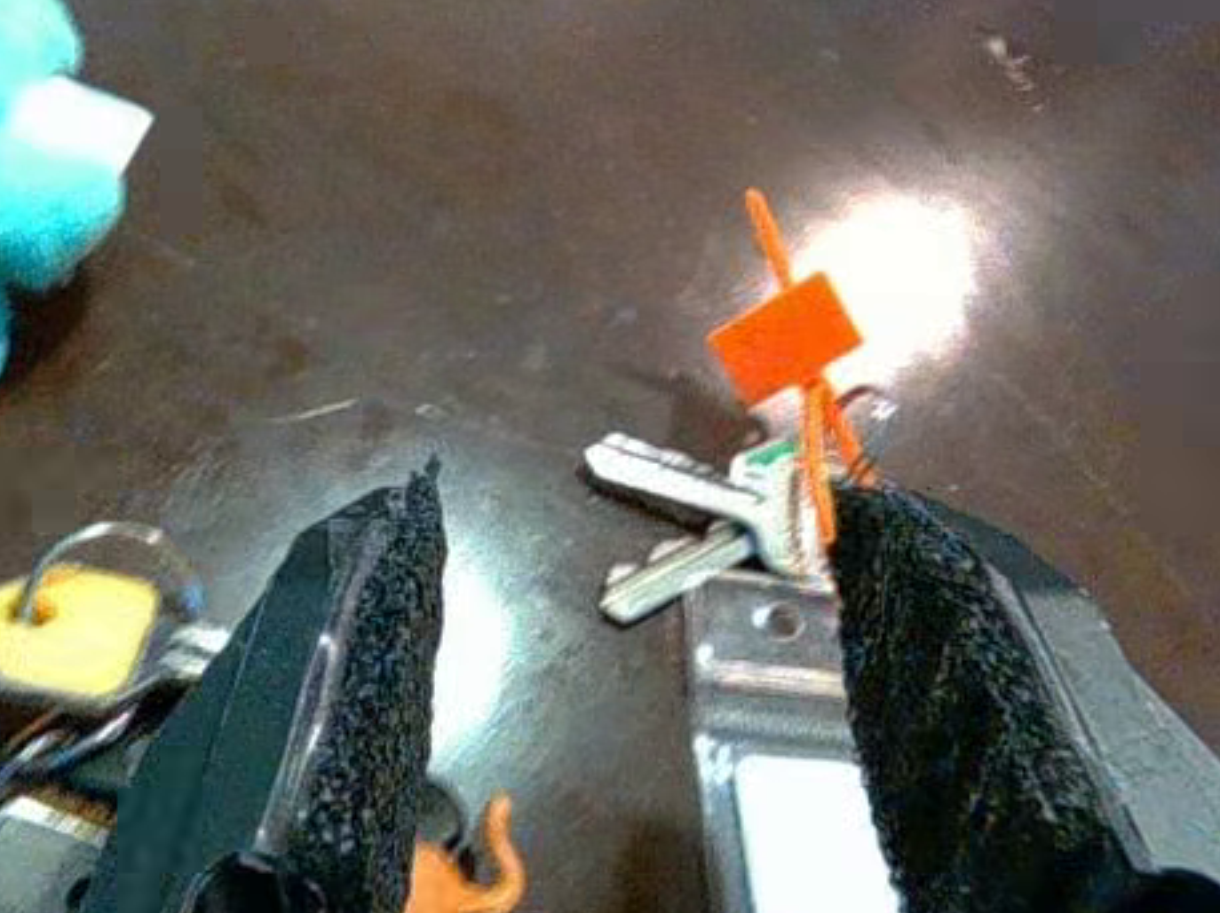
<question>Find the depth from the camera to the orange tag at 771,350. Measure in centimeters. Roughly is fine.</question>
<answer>17cm.</answer>
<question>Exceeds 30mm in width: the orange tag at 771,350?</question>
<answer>No.</answer>
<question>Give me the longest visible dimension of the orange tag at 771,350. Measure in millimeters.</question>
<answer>21mm.</answer>
